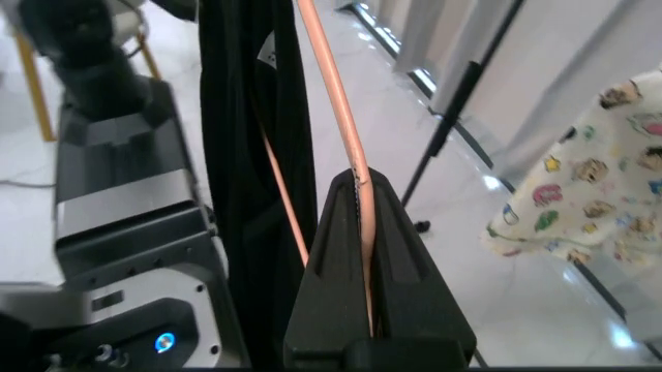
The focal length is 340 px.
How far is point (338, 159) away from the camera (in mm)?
1565

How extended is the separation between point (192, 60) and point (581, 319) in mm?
2223

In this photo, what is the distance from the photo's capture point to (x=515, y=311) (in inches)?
47.22

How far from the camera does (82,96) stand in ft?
1.350

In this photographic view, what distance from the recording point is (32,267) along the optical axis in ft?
3.353

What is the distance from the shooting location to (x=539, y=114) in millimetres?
1430

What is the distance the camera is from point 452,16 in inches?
70.90

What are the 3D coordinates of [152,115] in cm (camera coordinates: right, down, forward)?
(-24.2, -9.8, 45.5)

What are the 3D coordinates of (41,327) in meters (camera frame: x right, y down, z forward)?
(-0.230, 0.113, 0.264)

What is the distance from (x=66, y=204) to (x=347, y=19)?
8.727 ft

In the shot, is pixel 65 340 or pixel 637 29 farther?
pixel 637 29

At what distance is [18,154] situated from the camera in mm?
1301

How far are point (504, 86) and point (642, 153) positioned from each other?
1.281 meters

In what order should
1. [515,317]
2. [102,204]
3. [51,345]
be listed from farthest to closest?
[515,317]
[102,204]
[51,345]

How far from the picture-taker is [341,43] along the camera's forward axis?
2332 mm

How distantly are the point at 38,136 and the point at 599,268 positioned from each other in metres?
2.346

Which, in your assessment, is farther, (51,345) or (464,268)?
(464,268)

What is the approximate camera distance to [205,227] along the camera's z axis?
38.2 centimetres

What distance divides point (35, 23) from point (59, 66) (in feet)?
0.172

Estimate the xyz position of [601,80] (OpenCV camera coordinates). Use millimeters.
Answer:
(998, -389, 1204)

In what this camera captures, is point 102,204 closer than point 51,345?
No

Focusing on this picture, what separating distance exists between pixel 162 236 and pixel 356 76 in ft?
6.243

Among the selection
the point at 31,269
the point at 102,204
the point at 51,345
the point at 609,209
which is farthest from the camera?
the point at 31,269
